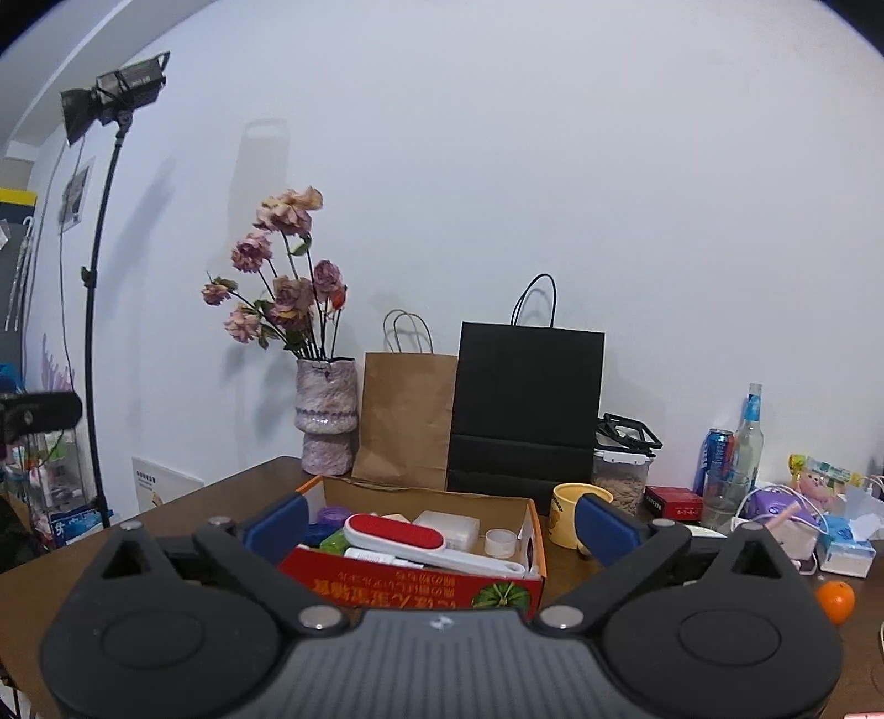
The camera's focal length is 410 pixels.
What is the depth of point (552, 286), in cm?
75.9
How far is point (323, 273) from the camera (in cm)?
67.5
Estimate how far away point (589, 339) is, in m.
0.651
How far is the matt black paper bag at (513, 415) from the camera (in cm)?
71.0
